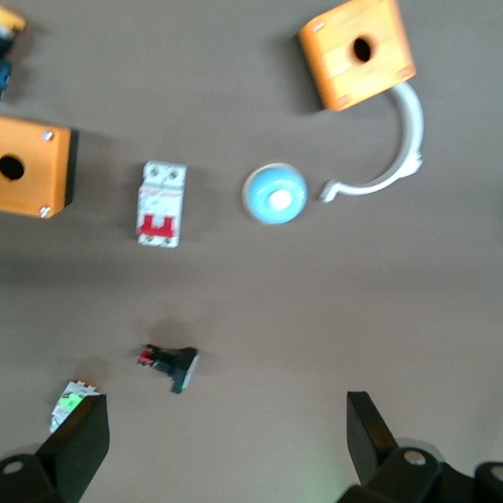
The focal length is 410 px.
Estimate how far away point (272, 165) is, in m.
0.42
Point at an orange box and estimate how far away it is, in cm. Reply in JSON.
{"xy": [19, 161], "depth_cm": 35.1}
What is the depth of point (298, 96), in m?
0.41
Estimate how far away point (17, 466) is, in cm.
10.3
